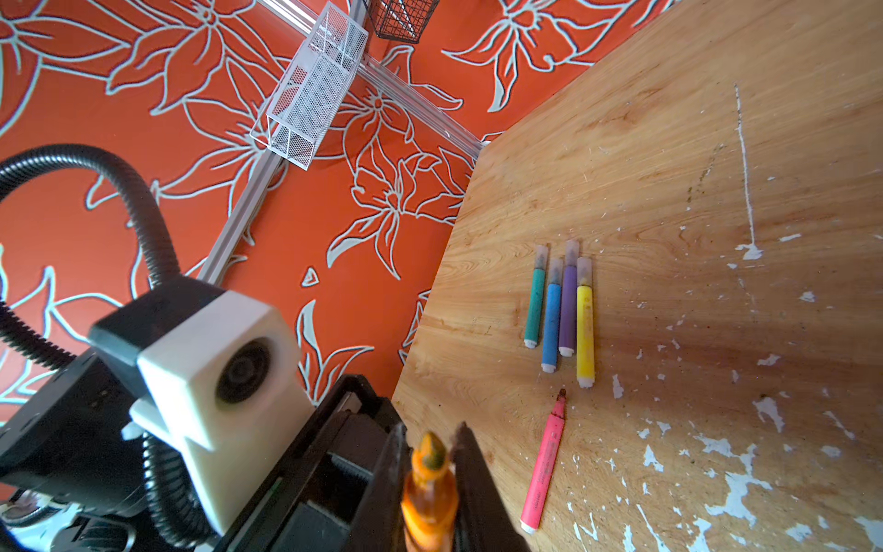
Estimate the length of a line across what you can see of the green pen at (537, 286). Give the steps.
Real size ≈ 13.7 cm
Edges: (530, 348), (542, 245)
Apparent size = √((542 − 530)² + (348 − 245)²) = 104 px
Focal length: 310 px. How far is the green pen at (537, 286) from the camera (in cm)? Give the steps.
Depth = focal length × real size / apparent size = 310 × 13.7 / 104 = 40.8 cm
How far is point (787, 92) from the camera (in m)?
0.254
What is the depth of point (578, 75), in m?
0.581
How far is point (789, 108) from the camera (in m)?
0.248
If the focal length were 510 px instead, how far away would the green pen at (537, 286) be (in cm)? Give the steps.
Depth = focal length × real size / apparent size = 510 × 13.7 / 104 = 67.2 cm
